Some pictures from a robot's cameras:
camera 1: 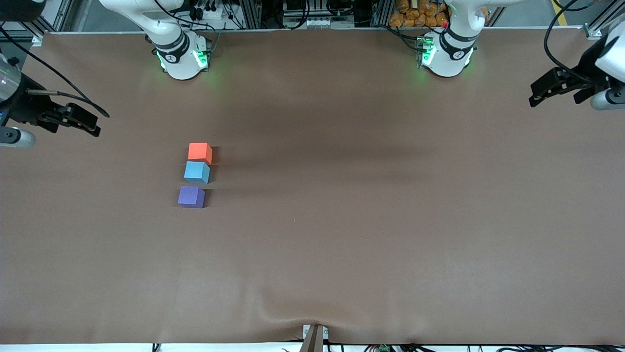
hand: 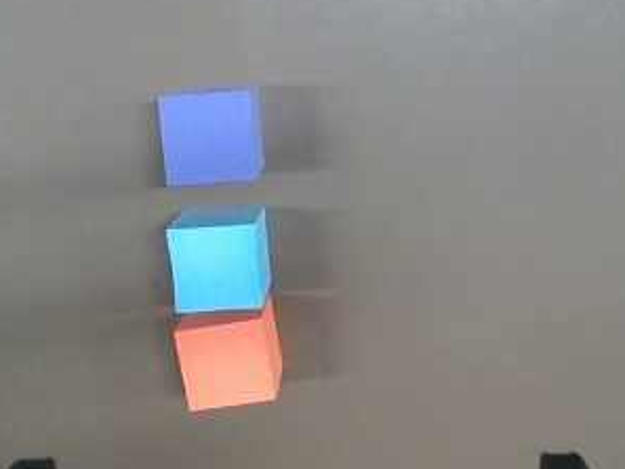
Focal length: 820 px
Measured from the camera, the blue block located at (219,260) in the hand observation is 54.9 cm away.
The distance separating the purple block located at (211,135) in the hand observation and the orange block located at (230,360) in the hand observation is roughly 15.7 cm.
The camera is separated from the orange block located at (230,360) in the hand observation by 56.2 cm.
